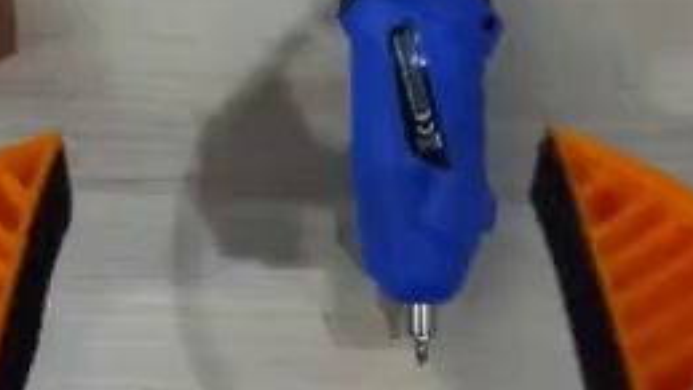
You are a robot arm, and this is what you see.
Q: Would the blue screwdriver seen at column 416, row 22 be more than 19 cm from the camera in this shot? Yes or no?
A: Yes
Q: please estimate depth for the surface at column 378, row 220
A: Roughly 33.2 cm from the viewpoint.
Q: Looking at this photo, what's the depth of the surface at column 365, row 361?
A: That's 37.9 cm.
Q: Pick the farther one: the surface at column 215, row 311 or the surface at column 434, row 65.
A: The surface at column 215, row 311, it's more distant.
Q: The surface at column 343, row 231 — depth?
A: It's 37.3 cm away.
